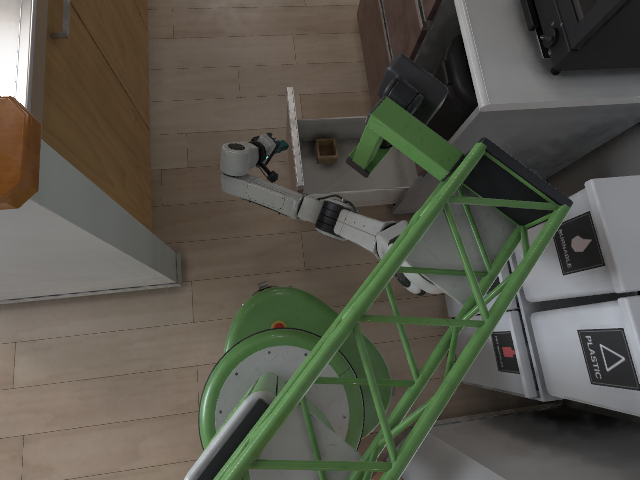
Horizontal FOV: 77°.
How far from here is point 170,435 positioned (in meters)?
1.357

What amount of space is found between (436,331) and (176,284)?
3.192ft

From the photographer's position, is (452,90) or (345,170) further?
(345,170)

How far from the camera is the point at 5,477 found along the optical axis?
1284 mm

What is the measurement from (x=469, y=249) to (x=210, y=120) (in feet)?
4.460

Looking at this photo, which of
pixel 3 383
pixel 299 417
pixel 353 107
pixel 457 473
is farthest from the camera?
pixel 353 107

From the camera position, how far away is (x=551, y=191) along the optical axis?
503 millimetres

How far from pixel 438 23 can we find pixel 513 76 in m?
0.347

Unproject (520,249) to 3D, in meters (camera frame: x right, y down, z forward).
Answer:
(0.513, 0.024, 1.034)

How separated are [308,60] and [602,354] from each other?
1526mm

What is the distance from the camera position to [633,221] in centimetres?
75.3

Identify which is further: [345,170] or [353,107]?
[353,107]

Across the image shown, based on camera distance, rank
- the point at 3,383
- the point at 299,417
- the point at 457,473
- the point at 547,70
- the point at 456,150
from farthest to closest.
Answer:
1. the point at 3,383
2. the point at 457,473
3. the point at 547,70
4. the point at 456,150
5. the point at 299,417

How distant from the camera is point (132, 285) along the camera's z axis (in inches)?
54.41

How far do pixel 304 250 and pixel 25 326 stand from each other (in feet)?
3.301

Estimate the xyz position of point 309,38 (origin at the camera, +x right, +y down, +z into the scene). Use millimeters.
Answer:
(-47, -895, 1793)

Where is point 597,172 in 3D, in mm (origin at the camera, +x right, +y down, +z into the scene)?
(836, -203, 1217)

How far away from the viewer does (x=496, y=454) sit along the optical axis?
1.035 metres

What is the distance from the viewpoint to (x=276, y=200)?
1106 millimetres

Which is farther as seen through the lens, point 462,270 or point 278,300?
point 278,300

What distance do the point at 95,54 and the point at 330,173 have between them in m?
0.842

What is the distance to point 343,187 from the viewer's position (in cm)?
156.2

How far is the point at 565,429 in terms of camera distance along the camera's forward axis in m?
1.176
